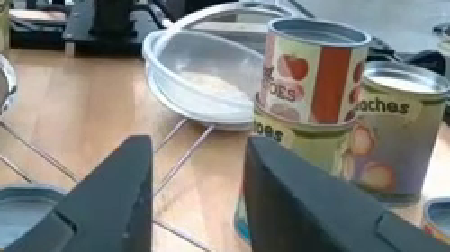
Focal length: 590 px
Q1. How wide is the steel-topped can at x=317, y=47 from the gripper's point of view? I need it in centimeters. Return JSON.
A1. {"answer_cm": 5.7}

